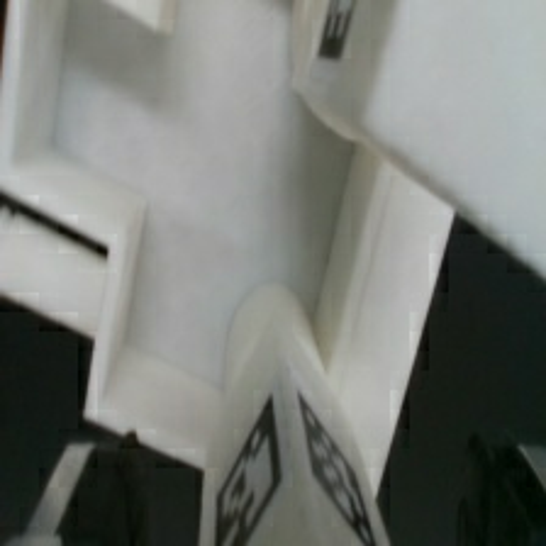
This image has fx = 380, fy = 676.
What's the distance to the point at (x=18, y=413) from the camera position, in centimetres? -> 14.0
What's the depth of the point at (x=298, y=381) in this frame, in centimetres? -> 9.8
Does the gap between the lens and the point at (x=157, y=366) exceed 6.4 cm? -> Yes.
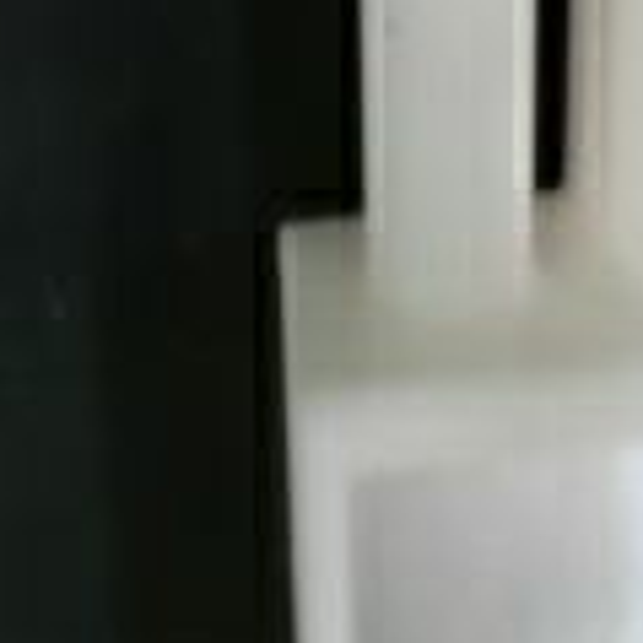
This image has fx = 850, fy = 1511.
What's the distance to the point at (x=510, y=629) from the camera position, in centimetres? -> 10.2
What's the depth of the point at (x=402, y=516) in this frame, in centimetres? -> 9.8
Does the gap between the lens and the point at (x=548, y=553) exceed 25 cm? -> No.
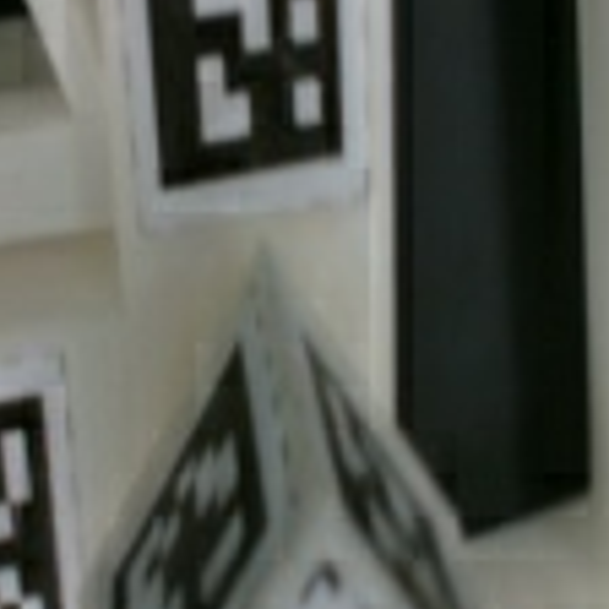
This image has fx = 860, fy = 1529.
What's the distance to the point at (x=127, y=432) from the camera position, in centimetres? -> 10.7
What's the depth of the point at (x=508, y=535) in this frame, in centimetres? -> 22.2
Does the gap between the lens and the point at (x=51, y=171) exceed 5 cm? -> Yes.
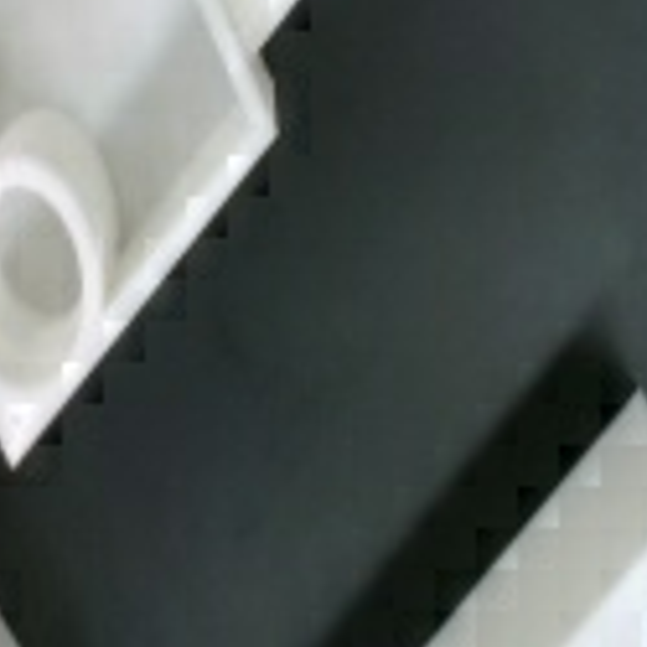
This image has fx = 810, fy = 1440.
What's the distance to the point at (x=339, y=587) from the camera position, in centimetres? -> 22.0
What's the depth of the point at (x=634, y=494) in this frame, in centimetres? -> 20.1
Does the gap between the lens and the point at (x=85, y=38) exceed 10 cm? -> Yes.
